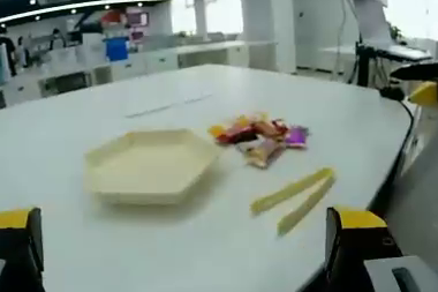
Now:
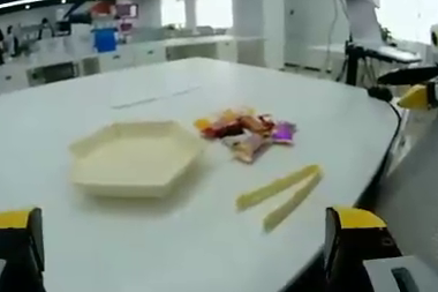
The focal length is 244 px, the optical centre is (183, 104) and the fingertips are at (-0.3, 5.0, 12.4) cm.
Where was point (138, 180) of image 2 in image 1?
[153, 188]
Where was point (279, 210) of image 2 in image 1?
[293, 213]
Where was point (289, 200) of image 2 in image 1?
[303, 203]
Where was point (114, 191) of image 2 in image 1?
[129, 198]
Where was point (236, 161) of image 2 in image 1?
[251, 166]
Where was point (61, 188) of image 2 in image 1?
[76, 197]
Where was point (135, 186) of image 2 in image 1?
[150, 193]
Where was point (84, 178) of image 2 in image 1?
[99, 186]
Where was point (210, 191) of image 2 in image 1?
[224, 196]
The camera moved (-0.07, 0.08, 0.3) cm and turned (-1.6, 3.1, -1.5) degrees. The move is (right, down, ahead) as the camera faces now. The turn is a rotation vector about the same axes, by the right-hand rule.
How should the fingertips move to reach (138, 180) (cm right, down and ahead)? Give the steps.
In image 1: (153, 188)
Lens distortion: small
With the camera's turn undone = (153, 188) rotated by (1.6, -3.1, 1.5) degrees = (138, 180)
Shift in x = 138 − 138 = 0 px, too small to triangulate
Estimated depth ≈ 31.7 cm
Right of the camera ≈ -6.1 cm
Down from the camera ≈ 10.3 cm
Offset = (right, down, depth) − fingertips = (-6.1, 10.3, 31.7) − (-0.3, 5.0, 12.4) = (-5.8, 5.3, 19.3) cm
If I closed now, would that point be between the fingertips? no
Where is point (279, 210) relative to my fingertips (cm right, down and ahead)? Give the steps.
In image 1: (293, 213)
Lens distortion: too large to triangulate
Estimated depth ≈ 23.5 cm
Right of the camera ≈ 10.5 cm
Down from the camera ≈ 11.5 cm
Offset = (right, down, depth) − fingertips = (10.5, 11.5, 23.5) − (-0.3, 5.0, 12.4) = (10.8, 6.5, 11.1) cm
If I closed now, would that point be between the fingertips? no
